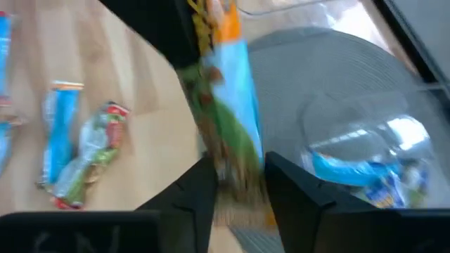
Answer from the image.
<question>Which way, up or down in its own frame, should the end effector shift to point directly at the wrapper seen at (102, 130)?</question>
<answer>down</answer>
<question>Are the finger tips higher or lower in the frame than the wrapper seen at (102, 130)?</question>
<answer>lower</answer>
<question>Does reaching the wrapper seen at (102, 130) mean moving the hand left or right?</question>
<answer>left</answer>
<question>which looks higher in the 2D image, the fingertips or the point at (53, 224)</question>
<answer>the fingertips</answer>
